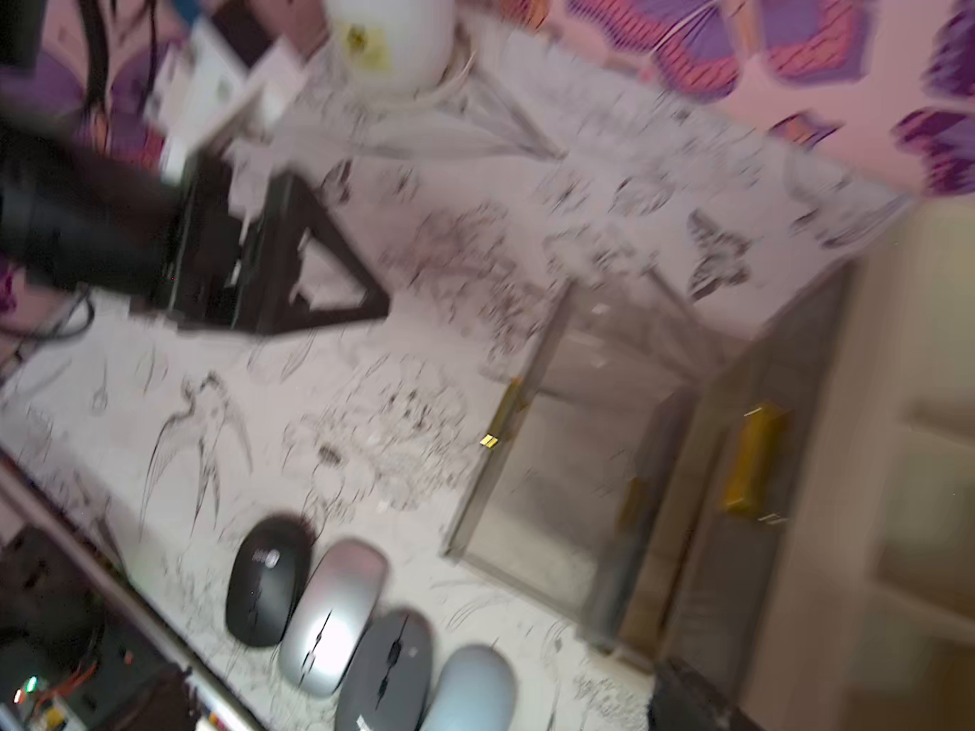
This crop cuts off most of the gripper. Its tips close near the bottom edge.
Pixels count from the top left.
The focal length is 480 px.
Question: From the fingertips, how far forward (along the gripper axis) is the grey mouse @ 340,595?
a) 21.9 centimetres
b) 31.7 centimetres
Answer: a)

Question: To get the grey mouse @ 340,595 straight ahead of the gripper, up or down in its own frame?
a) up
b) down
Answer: b)

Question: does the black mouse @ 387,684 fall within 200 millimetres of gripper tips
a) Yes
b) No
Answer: b)

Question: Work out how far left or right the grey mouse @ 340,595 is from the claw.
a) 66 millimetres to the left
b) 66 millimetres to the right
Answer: a)

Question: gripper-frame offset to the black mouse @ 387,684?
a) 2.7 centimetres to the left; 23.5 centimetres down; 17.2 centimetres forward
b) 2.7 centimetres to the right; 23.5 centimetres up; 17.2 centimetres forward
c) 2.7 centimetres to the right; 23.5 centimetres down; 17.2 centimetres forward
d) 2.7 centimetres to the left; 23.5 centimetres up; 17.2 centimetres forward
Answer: a)

